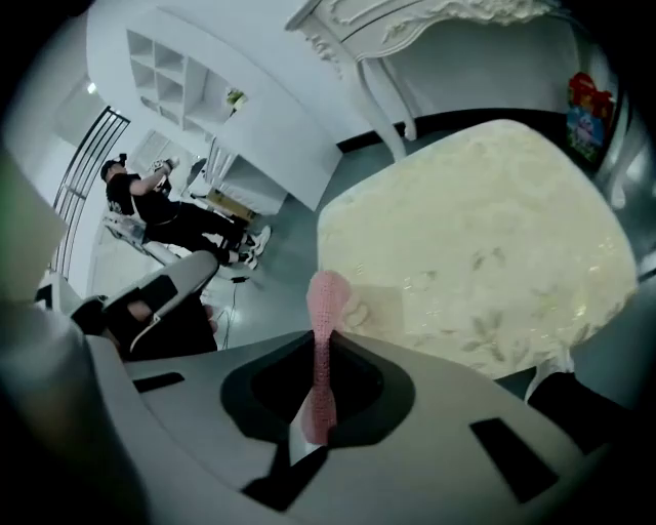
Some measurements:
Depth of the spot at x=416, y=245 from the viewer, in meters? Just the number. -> 0.122
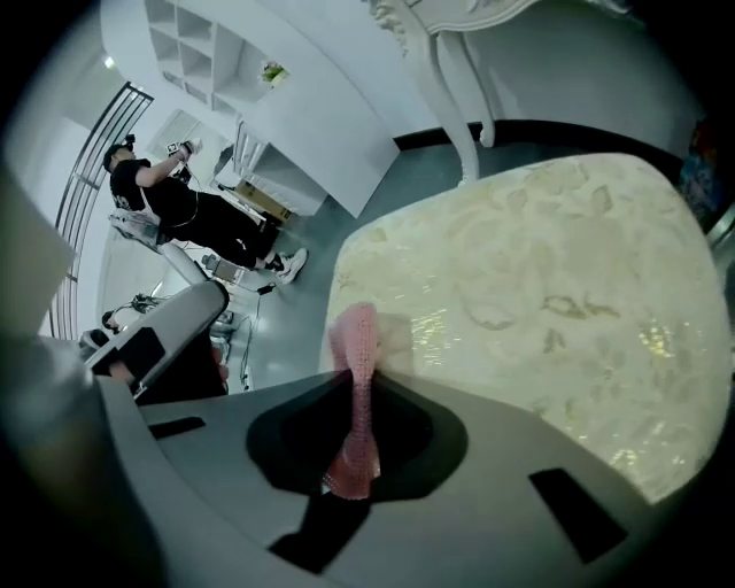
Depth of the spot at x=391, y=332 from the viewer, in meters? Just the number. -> 0.112
